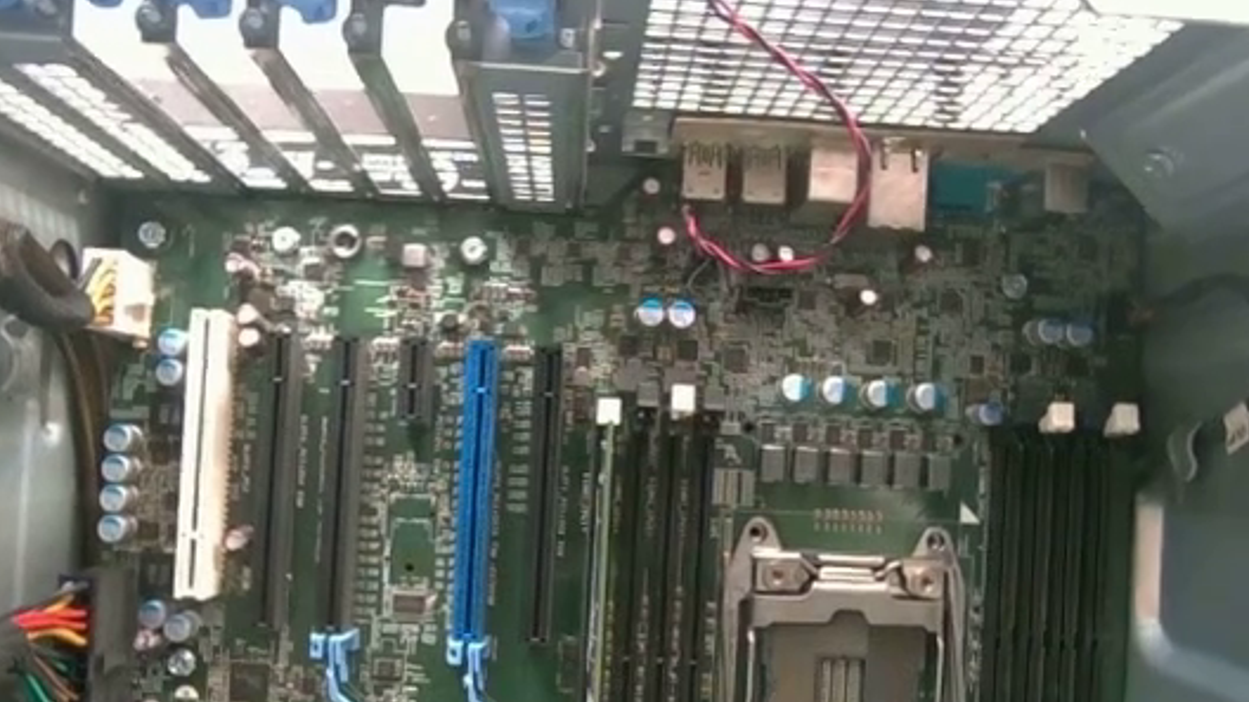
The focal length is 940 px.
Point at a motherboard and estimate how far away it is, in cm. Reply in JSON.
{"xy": [495, 504], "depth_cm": 28.9}
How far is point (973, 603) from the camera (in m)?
0.292
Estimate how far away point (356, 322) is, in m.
0.290
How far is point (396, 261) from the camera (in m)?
0.290
